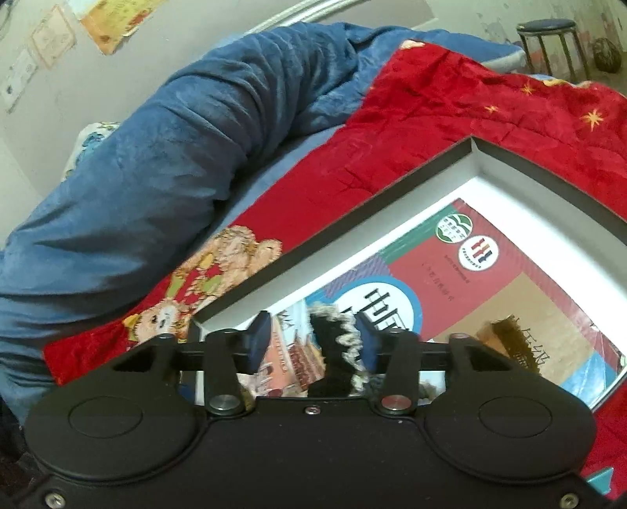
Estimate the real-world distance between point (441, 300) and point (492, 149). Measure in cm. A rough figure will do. Roughly 13 centimeters in a straight line.
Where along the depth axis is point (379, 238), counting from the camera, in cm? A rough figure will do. I'd say 25 centimeters.
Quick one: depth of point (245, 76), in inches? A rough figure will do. Depth: 19 inches.
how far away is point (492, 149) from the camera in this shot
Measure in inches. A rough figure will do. 8 inches from the camera.
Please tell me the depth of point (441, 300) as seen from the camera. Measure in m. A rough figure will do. 0.18 meters, roughly.
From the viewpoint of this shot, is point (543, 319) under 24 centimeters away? Yes
